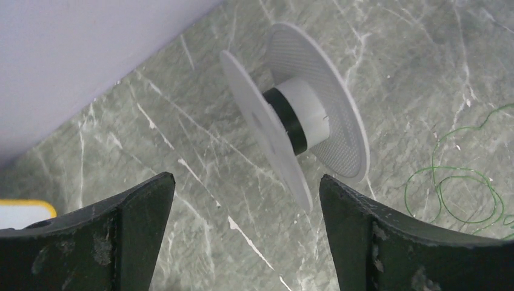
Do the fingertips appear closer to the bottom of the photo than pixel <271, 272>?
No.

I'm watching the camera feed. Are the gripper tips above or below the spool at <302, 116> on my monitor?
The gripper tips appear below the spool at <302, 116> in the photo.

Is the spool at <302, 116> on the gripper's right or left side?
Confirmed: right.

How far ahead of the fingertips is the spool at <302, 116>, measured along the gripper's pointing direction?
Looks like 112 millimeters.

